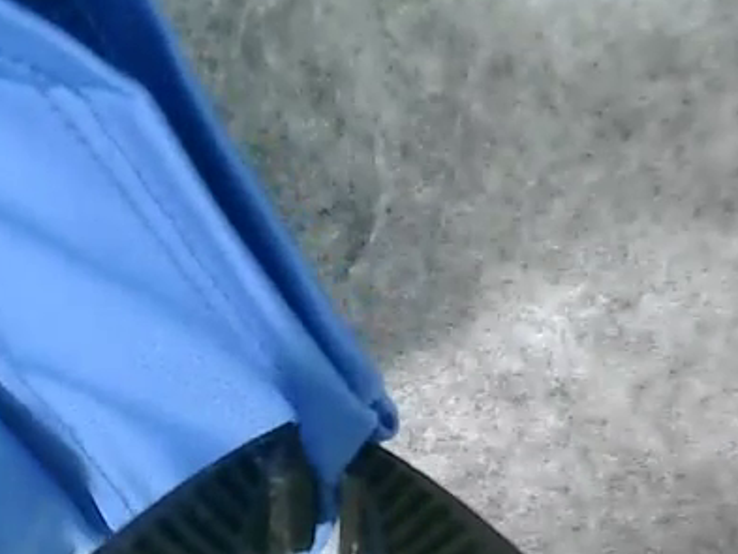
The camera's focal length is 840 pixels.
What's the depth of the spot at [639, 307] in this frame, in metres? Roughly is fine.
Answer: 0.16 m
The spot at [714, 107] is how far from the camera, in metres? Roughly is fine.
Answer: 0.15 m
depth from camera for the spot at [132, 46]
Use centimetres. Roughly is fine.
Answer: 13 cm
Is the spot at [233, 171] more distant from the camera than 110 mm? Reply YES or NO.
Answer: YES
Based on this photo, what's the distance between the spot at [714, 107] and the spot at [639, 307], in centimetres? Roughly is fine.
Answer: 4 cm
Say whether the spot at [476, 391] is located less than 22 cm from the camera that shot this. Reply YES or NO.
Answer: YES
